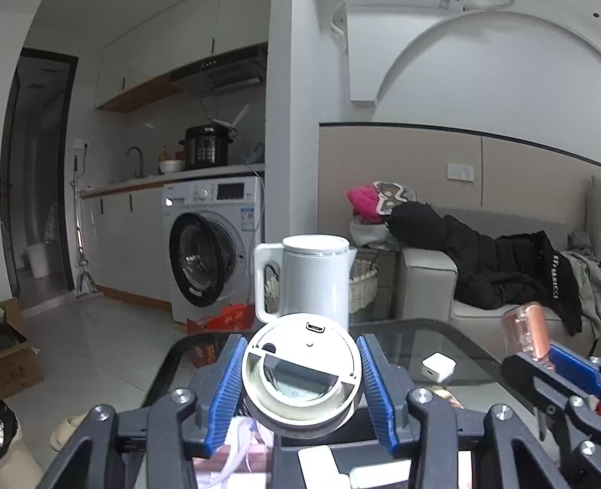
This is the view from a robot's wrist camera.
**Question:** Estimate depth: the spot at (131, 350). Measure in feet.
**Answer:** 4.0 ft

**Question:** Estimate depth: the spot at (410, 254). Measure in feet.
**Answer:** 3.5 ft

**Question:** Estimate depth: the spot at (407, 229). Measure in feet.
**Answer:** 3.8 ft

